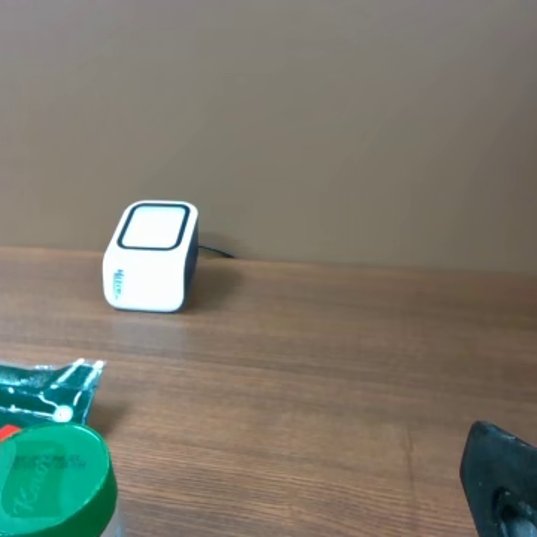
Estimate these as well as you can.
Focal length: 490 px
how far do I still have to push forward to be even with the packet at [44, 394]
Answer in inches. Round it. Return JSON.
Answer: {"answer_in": 9}
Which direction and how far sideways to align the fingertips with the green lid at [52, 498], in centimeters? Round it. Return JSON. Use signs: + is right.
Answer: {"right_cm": -8}
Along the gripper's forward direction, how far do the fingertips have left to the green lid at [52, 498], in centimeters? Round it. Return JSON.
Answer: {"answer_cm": 8}
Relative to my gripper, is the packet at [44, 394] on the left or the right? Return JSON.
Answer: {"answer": "left"}
